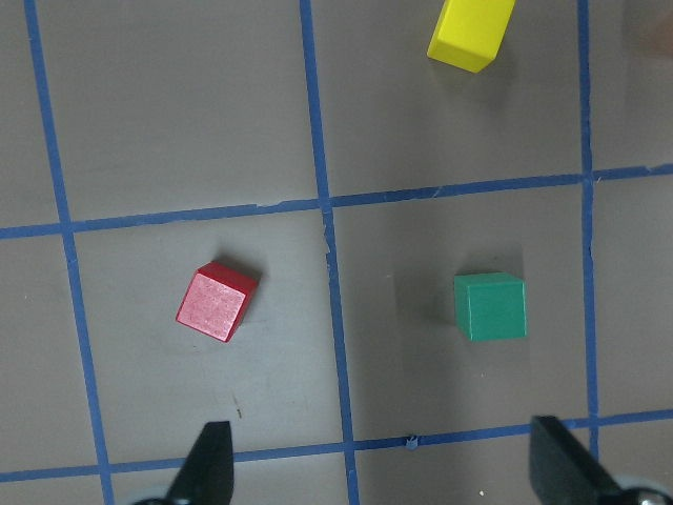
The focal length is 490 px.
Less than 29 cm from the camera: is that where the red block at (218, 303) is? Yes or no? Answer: No
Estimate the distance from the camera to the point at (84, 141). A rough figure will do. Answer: 44 cm
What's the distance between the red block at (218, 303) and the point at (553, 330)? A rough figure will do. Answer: 31 cm
